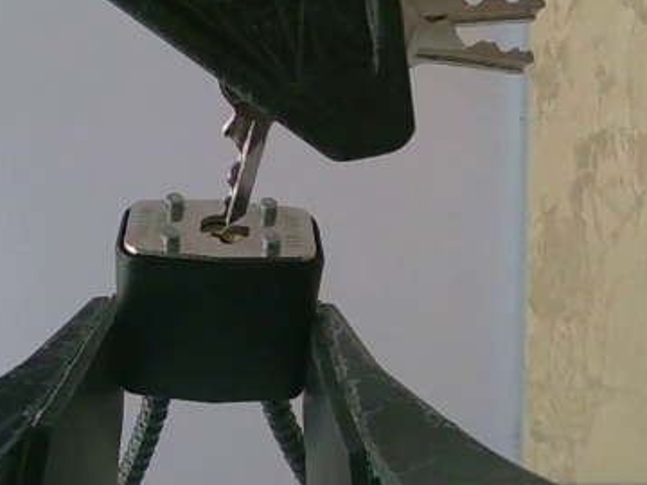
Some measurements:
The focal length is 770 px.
The depth at pixel (290, 72) is 0.10 m.
The depth at pixel (54, 369) is 0.10 m.
The depth at pixel (274, 322) is 0.13 m.
The depth at pixel (619, 63) is 0.67 m.
